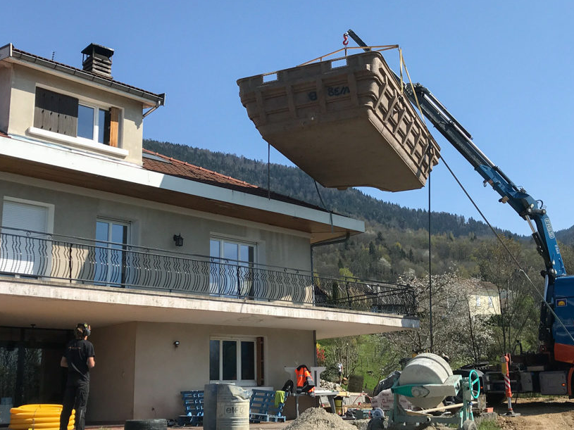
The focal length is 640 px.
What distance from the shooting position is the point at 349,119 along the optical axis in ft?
42.8

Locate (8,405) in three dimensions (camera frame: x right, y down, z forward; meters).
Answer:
(-6.68, 4.57, 15.47)

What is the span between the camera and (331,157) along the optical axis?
15.4 meters

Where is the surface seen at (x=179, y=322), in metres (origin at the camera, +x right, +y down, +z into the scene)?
(-2.82, 2.83, 16.86)

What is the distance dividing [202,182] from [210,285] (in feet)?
9.25

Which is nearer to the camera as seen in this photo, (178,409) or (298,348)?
(178,409)

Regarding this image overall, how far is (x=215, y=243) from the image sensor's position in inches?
717

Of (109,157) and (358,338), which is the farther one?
(358,338)

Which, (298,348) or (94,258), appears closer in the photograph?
(94,258)

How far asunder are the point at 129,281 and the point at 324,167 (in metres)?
5.53

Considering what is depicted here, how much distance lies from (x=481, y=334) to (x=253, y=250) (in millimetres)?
20161

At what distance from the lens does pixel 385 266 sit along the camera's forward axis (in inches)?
2737

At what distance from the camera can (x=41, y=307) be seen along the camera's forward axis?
13635 mm

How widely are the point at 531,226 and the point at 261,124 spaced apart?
9338mm

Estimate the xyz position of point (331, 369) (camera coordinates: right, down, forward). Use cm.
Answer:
(231, 805, 3315)

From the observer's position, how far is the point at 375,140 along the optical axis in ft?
46.1

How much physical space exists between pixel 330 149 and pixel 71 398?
25.3 feet

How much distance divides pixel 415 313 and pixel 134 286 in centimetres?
933

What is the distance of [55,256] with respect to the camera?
1431cm

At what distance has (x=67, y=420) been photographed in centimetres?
1042

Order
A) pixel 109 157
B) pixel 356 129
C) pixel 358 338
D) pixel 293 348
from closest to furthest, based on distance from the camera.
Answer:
pixel 356 129 → pixel 109 157 → pixel 293 348 → pixel 358 338

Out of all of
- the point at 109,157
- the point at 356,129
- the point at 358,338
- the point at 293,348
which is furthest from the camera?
the point at 358,338

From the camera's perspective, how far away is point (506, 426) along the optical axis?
13.8 metres
